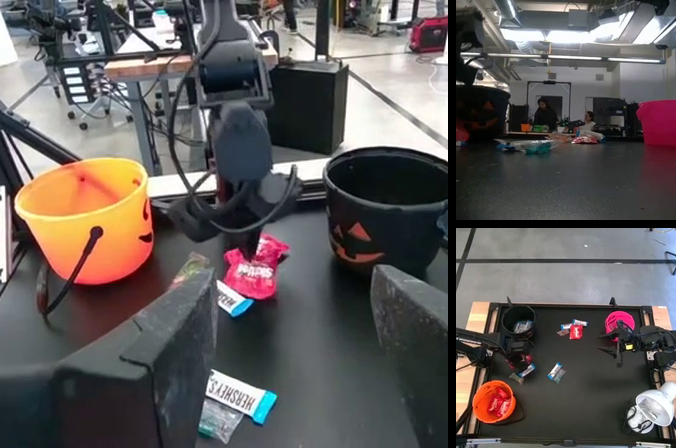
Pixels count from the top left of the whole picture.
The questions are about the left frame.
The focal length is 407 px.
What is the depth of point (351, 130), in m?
3.12
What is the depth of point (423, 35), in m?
4.78
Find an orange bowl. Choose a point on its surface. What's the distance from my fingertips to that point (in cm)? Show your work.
Where the fingertips would meet: pixel (293, 291), depth ~ 10.9 cm
Orange bowl: pixel (96, 217), depth ~ 49.4 cm
Forward = object depth - fingertip depth = 49.4 - 10.9 = 38.5 cm
Right of the fingertips ~ -20.3 cm
Down from the fingertips ~ -2.4 cm
Distance = sqrt(forward**2 + right**2 + down**2) = sqrt(38.5**2 + (-20.3)**2 + (-2.4)**2) = 43.6 cm
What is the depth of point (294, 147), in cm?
281.5
